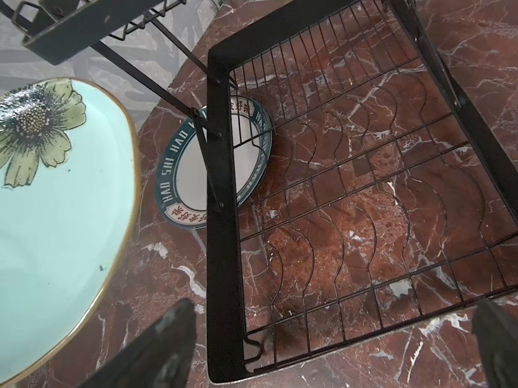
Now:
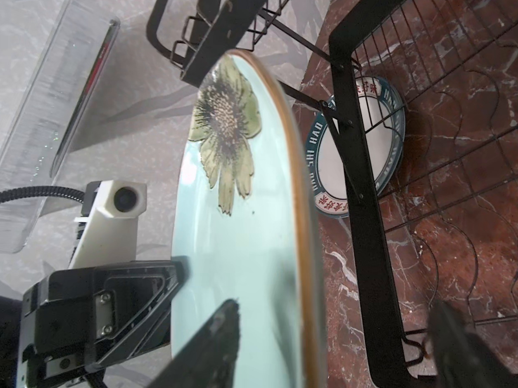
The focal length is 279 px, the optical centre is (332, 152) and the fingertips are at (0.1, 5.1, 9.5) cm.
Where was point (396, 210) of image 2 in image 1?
[253, 221]
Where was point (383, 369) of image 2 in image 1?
[220, 363]
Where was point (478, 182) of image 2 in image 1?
[322, 198]
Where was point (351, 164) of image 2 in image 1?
[215, 174]
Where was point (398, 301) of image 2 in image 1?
[244, 307]
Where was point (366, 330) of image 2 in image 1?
[208, 336]
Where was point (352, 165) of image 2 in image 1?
[216, 175]
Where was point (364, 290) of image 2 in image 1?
[212, 294]
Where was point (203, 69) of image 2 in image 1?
[63, 43]
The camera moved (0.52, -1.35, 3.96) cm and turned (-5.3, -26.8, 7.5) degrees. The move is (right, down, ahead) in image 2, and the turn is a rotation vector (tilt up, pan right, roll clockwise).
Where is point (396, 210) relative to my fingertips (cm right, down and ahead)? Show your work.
Match in image 1: (253, 221)
Lens distortion: small, but non-square pixels can throw off triangulation
Estimated depth ≈ 33.7 cm
Right of the camera ≈ 7.7 cm
Down from the camera ≈ 6.5 cm
From the fingertips = (right, down, depth) − fingertips = (7.7, 6.5, 33.7) − (0.1, 5.1, 9.5) = (7.6, 1.4, 24.2) cm
Between the fingers? no
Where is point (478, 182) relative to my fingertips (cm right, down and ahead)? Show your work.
Match in image 1: (322, 198)
Lens distortion: small, but non-square pixels can throw off triangulation
Estimated depth ≈ 27.3 cm
Right of the camera ≈ 14.3 cm
Down from the camera ≈ 2.7 cm
From the fingertips = (right, down, depth) − fingertips = (14.3, 2.7, 27.3) − (0.1, 5.1, 9.5) = (14.2, -2.4, 17.8) cm
Between the fingers? no
